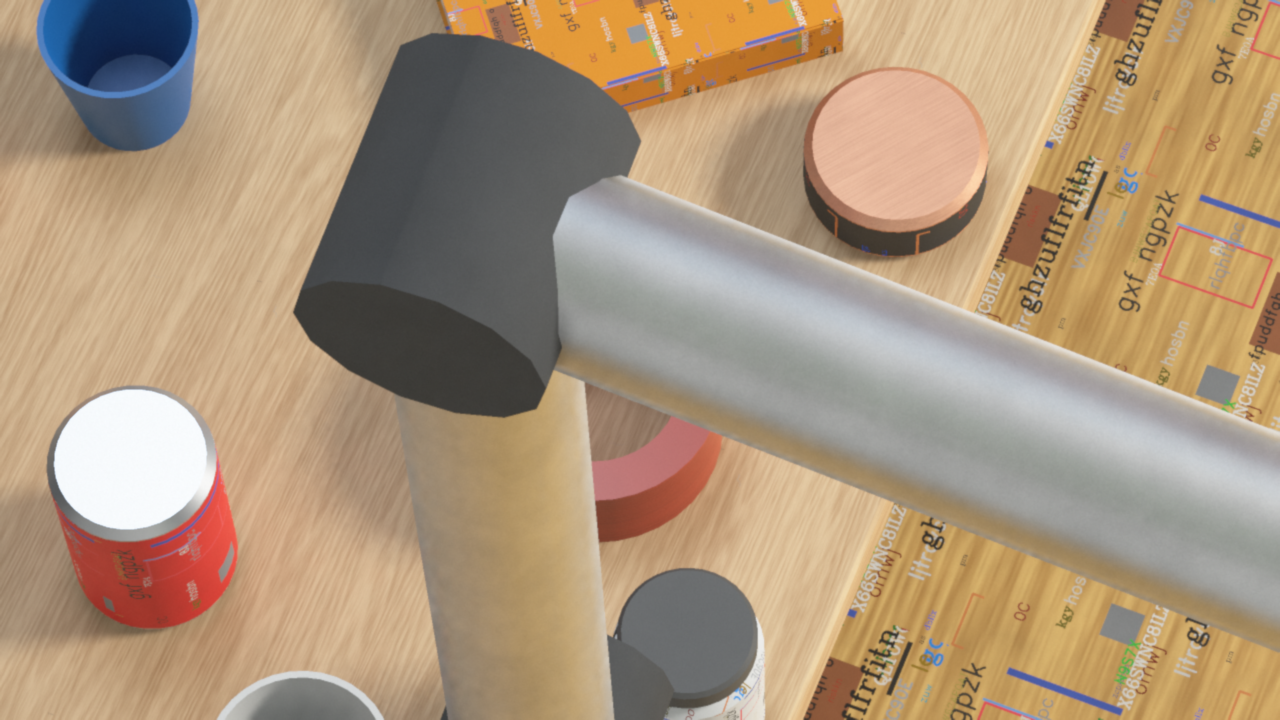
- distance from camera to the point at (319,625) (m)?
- 2.42 metres
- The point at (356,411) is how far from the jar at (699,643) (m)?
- 0.24 metres
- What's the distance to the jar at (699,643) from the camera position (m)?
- 2.30 metres
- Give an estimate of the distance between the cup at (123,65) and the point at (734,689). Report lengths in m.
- 0.46 metres
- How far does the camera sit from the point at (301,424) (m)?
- 2.46 metres
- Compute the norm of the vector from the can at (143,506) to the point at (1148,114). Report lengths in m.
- 1.30 metres
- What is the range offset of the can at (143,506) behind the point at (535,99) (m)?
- 0.60 metres
